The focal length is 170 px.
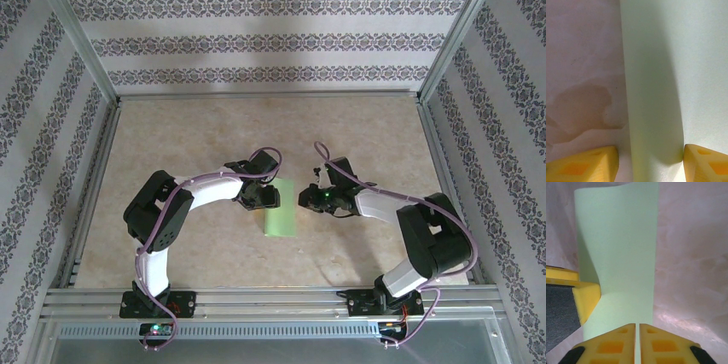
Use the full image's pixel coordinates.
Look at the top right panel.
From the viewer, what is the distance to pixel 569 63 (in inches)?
2.91

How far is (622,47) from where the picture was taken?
0.077m

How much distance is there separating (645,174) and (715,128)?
5.3 centimetres

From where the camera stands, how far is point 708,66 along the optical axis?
0.090m

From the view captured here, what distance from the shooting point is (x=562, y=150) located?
84mm

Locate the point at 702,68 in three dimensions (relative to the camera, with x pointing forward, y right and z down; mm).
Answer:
(89, 36, -13)

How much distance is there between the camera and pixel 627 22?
74 mm

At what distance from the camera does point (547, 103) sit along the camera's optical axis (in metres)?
0.076

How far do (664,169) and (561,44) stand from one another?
0.284 ft

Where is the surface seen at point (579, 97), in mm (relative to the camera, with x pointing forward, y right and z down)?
(79, -27, 3)

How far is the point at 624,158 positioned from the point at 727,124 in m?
0.071

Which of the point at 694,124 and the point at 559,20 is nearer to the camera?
the point at 559,20

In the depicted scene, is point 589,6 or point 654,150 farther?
point 654,150

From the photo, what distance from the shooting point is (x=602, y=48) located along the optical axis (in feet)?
0.247

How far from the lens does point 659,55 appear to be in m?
0.081

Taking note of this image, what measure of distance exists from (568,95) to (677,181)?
8.4 cm

